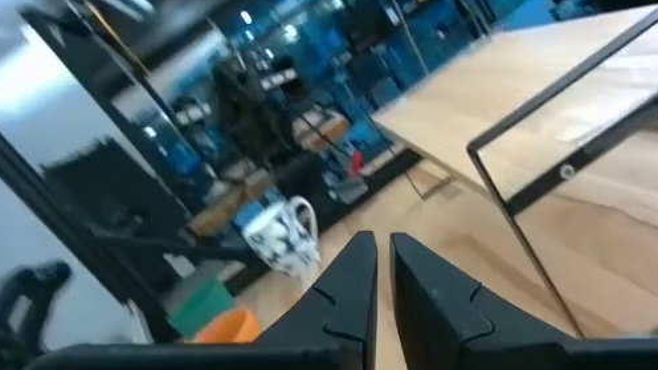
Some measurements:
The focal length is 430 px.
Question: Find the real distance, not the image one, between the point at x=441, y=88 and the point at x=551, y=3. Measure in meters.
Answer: I'd say 4.512 meters.

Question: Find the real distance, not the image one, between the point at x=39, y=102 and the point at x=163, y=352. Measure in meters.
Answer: I'd say 2.826 meters.

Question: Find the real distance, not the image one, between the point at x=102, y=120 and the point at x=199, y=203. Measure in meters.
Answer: I'd say 0.886 meters.

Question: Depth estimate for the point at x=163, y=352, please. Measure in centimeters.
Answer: Depth: 3.5 centimeters.

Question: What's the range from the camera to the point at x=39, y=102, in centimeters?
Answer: 236.3 centimeters or so.

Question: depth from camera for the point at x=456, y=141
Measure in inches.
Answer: Approximately 12.7 inches.

